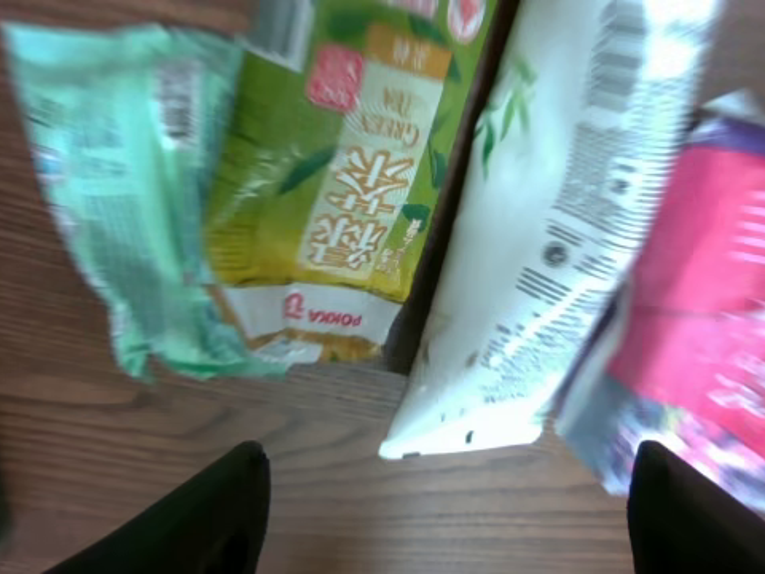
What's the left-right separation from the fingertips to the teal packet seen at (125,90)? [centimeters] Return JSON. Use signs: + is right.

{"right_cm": -9.9}

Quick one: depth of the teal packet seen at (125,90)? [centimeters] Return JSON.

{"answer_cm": 16.2}

